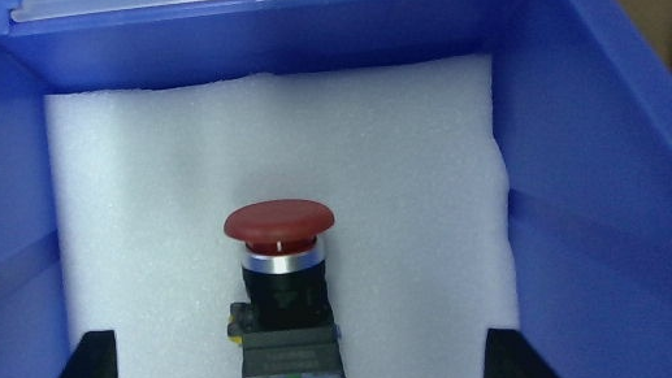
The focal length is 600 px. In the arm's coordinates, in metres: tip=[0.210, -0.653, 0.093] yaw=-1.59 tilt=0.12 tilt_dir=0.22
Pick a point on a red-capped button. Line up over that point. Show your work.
Red-capped button: pixel (280, 226)
Going straight down, the gripper lands at: (301, 296)
Offset right in the image ≈ -0.007 m
Offset up in the image ≈ 0.024 m
Image right, in the arm's axes = (cos(yaw), sin(yaw)) = (cos(-1.59), sin(-1.59)) = (-0.019, -1.000)
Image up, in the arm's axes = (-sin(yaw), cos(yaw)) = (1.000, -0.019)
Move = offset right * image right + offset up * image up = -0.007 * (-0.019, -1.000) + 0.024 * (1.000, -0.019) = (0.024, 0.007) m
Target = tip + move = (0.210, -0.653) + (0.024, 0.007) = (0.234, -0.646) m
Distance to move = sqrt(0.024^2 + 0.007^2) = 0.025 m
Lined up before moving (within 0.02 m)? 0.025 >= 0.02, so no
